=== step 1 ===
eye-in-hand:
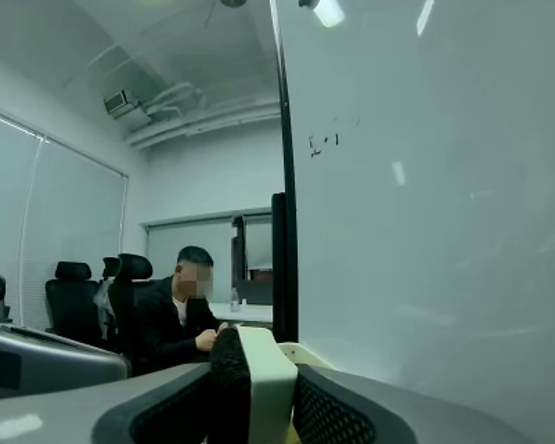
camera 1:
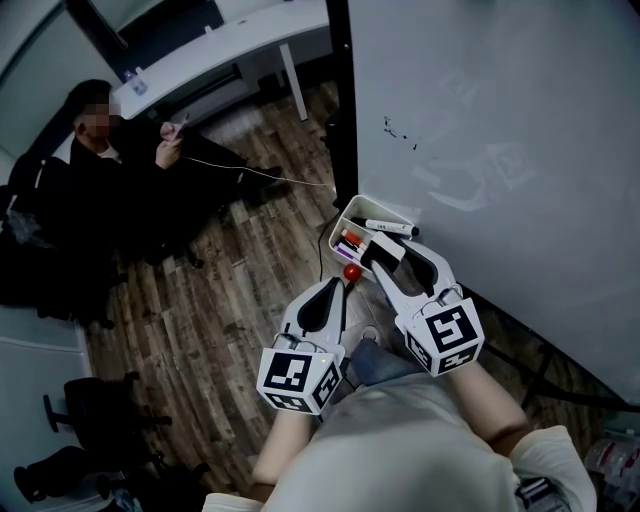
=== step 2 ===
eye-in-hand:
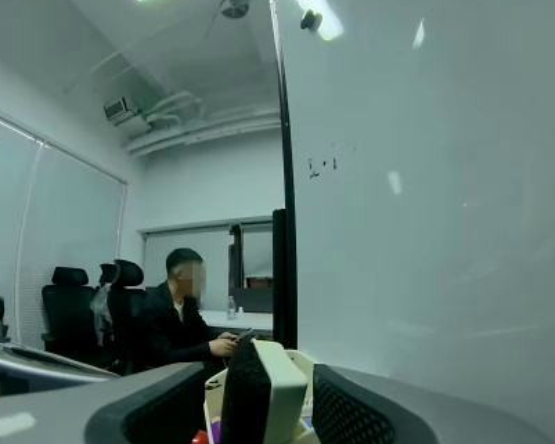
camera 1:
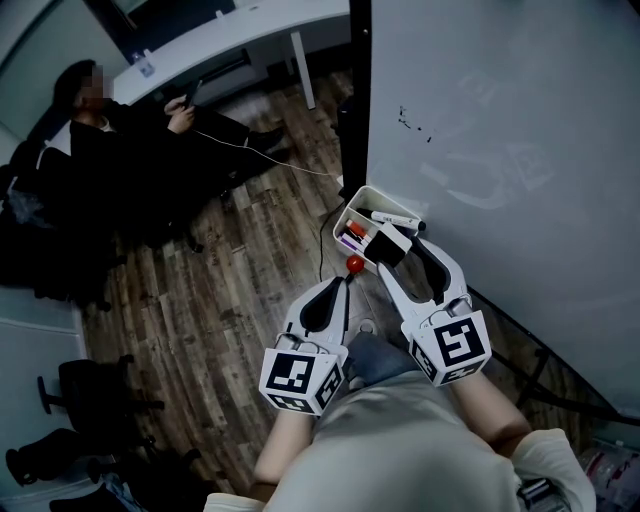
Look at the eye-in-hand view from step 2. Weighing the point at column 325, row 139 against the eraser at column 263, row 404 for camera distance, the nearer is the eraser at column 263, row 404.
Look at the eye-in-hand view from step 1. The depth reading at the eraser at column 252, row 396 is 0.06 meters.
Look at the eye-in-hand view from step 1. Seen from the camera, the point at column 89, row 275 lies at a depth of 1.46 meters.
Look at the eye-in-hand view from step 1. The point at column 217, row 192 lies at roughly 2.41 meters from the camera.
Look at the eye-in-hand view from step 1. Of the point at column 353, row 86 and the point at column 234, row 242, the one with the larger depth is the point at column 234, row 242.
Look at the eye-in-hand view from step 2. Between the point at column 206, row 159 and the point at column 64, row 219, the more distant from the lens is the point at column 206, row 159.
